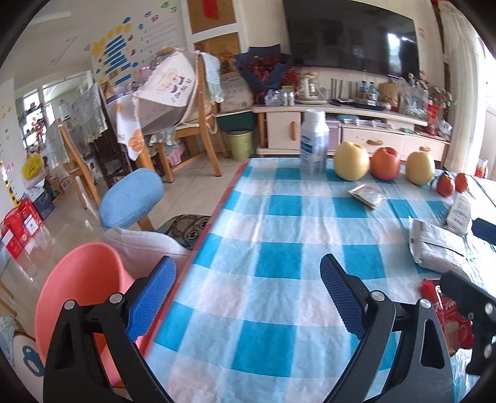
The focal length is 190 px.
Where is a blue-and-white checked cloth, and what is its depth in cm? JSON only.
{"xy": [252, 328], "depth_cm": 16.5}
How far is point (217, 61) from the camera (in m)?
1.120
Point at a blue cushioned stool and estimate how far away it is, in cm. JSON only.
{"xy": [128, 202], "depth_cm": 46.7}
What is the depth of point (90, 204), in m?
1.414
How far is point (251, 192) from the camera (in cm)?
36.3
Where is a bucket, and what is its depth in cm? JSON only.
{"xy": [241, 144], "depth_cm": 147.5}
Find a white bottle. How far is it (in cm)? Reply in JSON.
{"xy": [314, 128], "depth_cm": 33.1}
